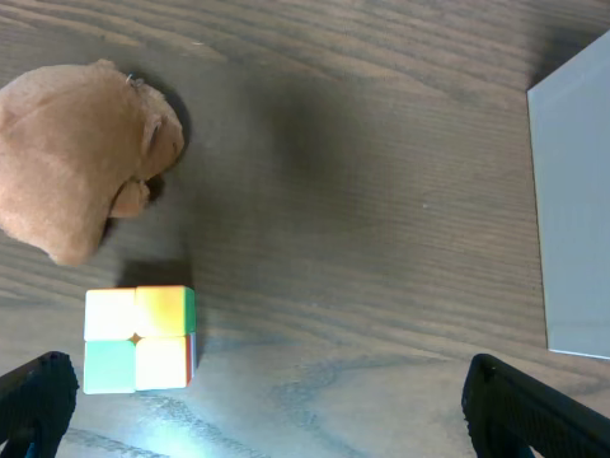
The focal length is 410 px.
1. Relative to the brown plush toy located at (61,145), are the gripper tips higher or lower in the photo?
In the photo, the gripper tips appear lower than the brown plush toy located at (61,145).
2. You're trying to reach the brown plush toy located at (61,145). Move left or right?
Confirmed: left.
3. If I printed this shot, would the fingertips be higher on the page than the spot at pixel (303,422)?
Yes.
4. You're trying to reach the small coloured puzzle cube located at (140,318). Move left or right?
Confirmed: left.
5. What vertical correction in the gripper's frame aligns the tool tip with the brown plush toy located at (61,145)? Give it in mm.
The gripper's vertical error to the brown plush toy located at (61,145), expressed in its own frame, is 25 mm up.
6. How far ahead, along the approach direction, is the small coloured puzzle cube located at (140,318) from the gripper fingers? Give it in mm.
Something like 92 mm.
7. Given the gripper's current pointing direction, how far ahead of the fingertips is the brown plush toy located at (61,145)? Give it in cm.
11.2 cm along the approach axis.
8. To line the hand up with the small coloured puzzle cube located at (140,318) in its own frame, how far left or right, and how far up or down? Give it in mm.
It's 60 mm left and 56 mm down in the gripper's frame.
